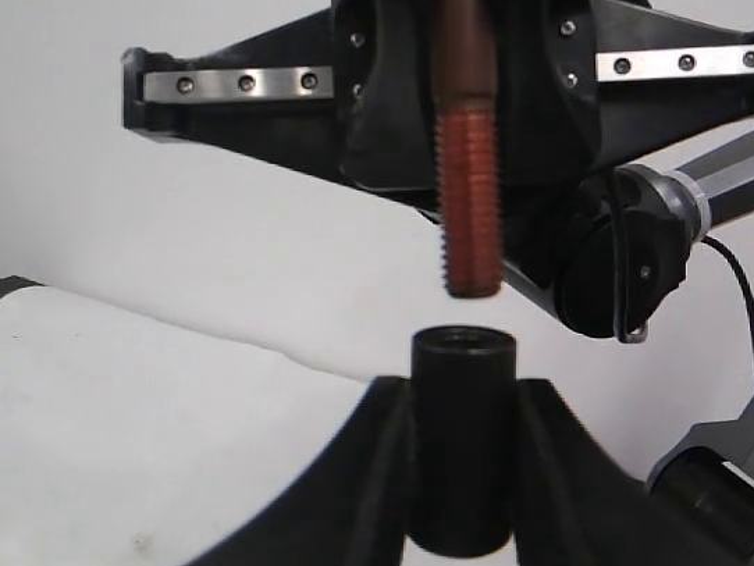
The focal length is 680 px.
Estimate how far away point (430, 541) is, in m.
0.106
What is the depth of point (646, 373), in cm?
72.5
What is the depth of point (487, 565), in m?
0.532
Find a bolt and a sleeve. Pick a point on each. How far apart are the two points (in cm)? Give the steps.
Bolt: pixel (463, 139), depth: about 9.8 cm
Sleeve: pixel (463, 437), depth: about 10.4 cm
Gap in the image plane: about 4.4 cm
Depth gap = 10.4 - 9.8 = 0.6 cm
Straight-line distance = sqrt(gap in the image plane^2 + depth gap^2) = sqrt(4.4^2 + 0.6^2) = 4.4 cm
